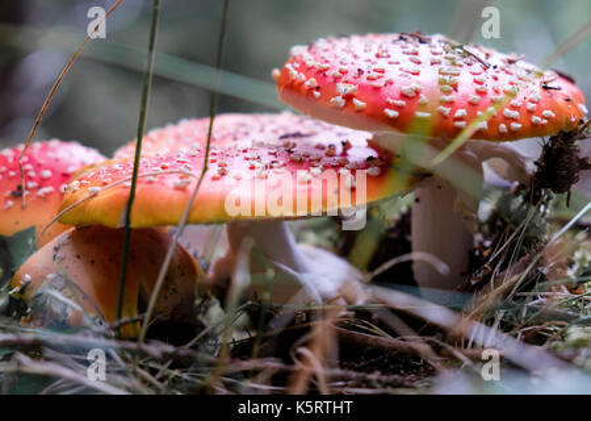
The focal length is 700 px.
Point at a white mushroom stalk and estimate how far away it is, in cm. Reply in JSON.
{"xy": [290, 266], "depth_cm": 27.6}
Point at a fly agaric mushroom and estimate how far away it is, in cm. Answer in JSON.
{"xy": [247, 187], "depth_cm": 21.5}
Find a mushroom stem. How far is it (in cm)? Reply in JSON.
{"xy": [449, 201], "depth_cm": 27.2}
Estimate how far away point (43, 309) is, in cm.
22.7
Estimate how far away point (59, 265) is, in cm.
24.1
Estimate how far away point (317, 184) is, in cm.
21.8
